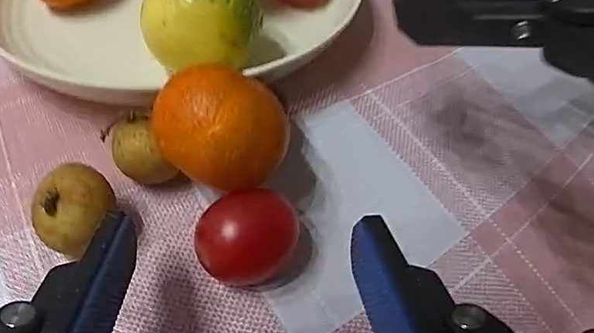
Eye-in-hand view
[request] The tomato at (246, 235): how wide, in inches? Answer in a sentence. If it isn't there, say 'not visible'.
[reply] From the image, the width of the tomato at (246, 235) is estimated at 1.6 in.
